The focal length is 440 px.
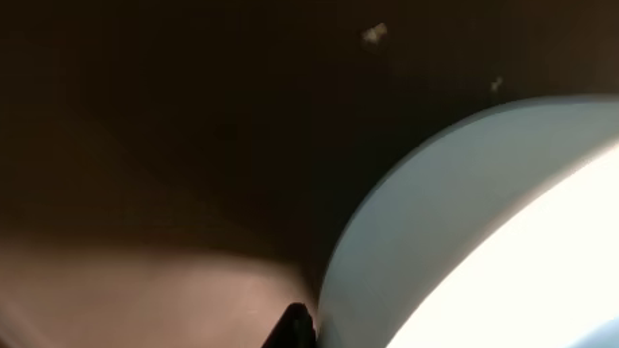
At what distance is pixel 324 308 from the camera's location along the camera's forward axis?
0.095m

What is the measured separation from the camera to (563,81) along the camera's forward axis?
10.3 cm

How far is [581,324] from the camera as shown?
0.126m

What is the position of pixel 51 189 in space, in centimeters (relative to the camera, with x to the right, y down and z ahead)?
(-5.3, 0.3, 9.1)

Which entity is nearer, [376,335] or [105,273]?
[376,335]

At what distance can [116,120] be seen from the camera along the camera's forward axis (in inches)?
3.45

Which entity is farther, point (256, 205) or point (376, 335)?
point (256, 205)

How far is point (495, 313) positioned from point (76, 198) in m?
0.110

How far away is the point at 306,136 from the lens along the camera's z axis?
0.316ft

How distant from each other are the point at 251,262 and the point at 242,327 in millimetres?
20

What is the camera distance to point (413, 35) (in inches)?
3.62

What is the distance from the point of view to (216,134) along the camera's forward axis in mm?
93

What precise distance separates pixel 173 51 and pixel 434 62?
0.179 ft

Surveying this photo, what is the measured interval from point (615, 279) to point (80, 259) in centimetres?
14.0

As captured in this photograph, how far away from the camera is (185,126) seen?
9.1cm

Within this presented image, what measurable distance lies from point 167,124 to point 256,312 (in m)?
0.053

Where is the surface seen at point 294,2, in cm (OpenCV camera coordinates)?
(-0.3, -3.3, 8.5)

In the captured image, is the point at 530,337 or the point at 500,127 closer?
the point at 500,127

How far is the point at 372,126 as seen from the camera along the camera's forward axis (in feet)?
0.323

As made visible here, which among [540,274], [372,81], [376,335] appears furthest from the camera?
[540,274]

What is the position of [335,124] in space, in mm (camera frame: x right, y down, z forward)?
(6, -11, 97)

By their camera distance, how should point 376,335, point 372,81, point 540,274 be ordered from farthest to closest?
1. point 540,274
2. point 372,81
3. point 376,335

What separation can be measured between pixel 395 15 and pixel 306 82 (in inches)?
0.90
